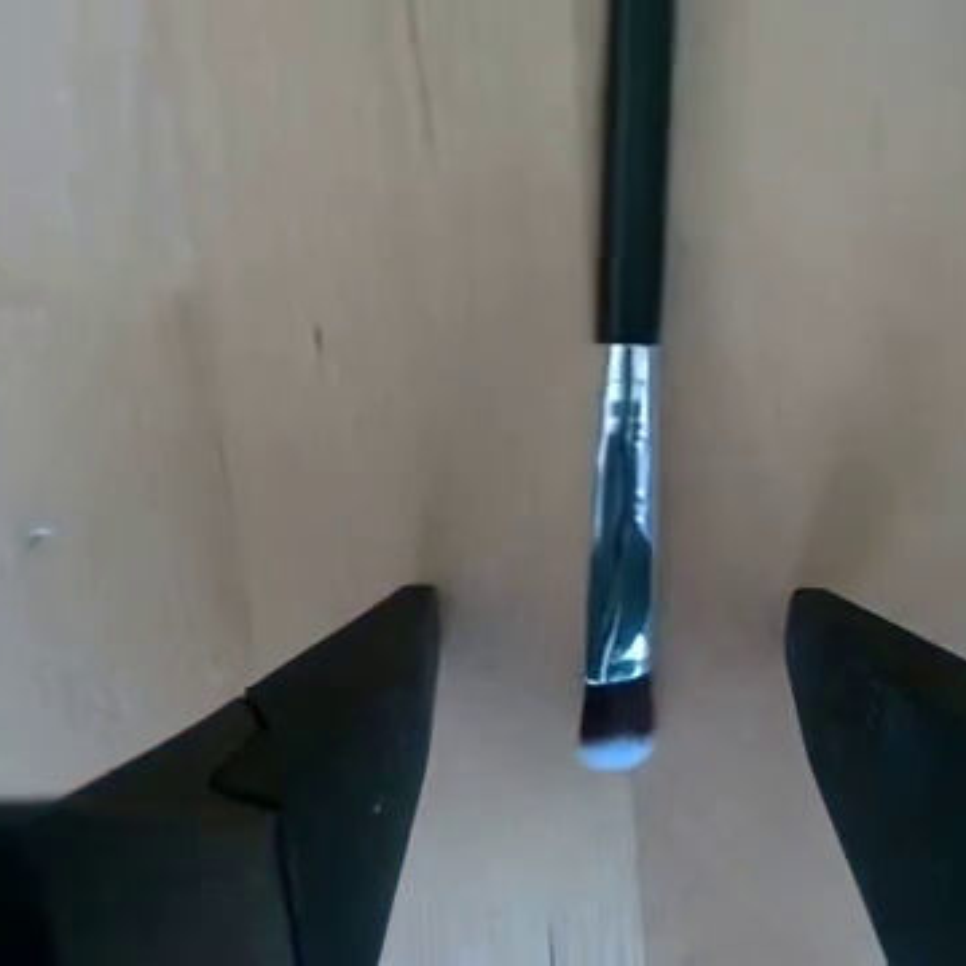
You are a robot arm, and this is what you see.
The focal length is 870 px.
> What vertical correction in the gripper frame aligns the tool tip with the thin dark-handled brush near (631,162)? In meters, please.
0.05 m up
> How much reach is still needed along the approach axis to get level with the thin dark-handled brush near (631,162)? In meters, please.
0.01 m
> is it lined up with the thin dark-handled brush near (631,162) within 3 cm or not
no
